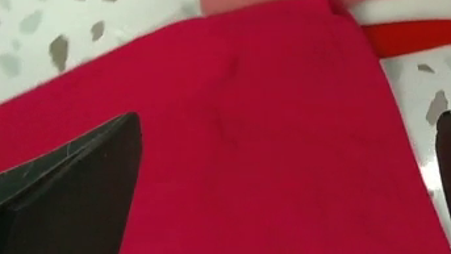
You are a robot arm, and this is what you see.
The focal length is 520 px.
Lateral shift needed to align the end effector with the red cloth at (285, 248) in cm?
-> 0.3 cm to the left.
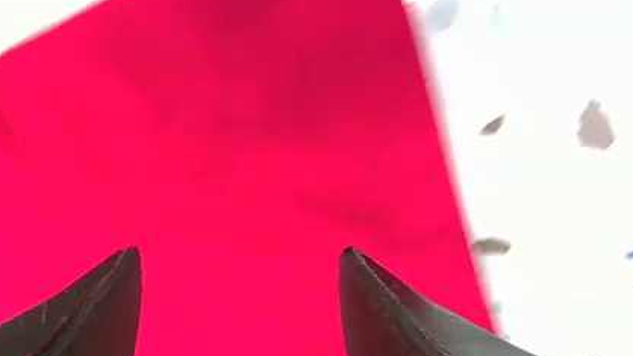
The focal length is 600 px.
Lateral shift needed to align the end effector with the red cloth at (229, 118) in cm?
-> 0.4 cm to the left.
